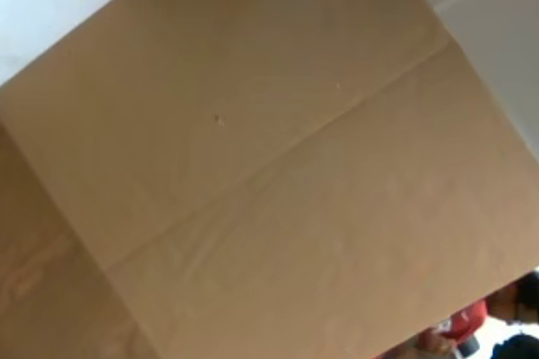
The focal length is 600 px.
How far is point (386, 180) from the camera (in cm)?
106.4
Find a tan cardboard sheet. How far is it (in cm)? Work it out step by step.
Location: (284, 165)
Edge pixels: (109, 275), (451, 43)
Apparent size = √((451 - 109)² + (275 - 43)²) = 413 px
Real size ≈ 76.2 cm
Depth = focal length · real size / apparent size = 600 · 76.2 / 413 = 110.7 cm
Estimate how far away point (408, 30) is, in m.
1.02
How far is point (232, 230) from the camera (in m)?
1.13
